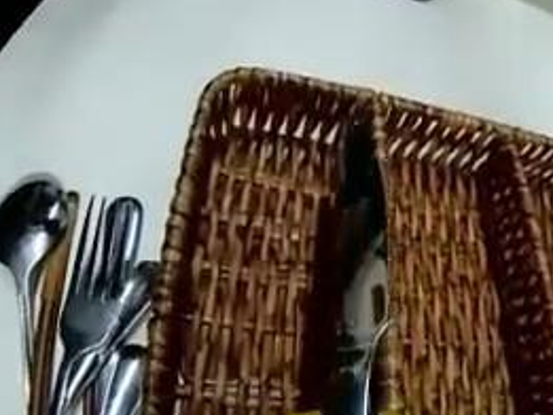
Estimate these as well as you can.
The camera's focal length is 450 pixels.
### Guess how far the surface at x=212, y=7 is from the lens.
33 centimeters

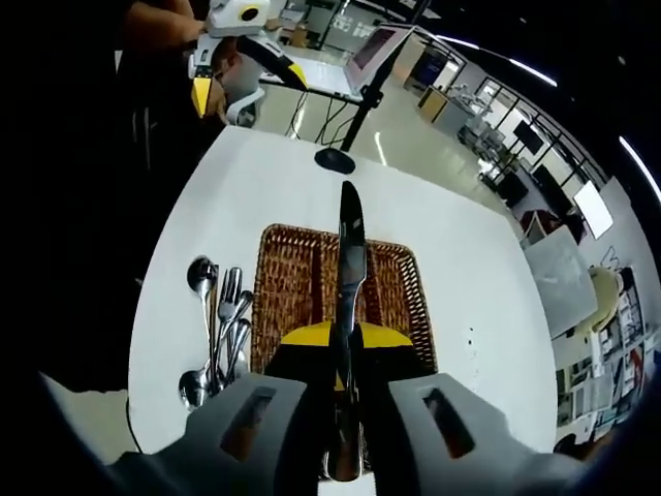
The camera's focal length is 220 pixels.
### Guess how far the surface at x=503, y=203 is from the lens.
349 centimeters

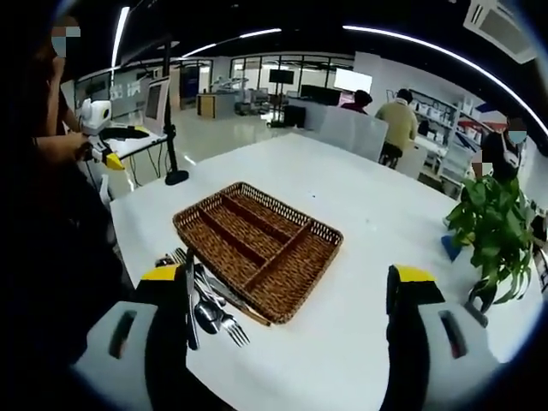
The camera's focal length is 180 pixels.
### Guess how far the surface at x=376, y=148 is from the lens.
101 centimeters

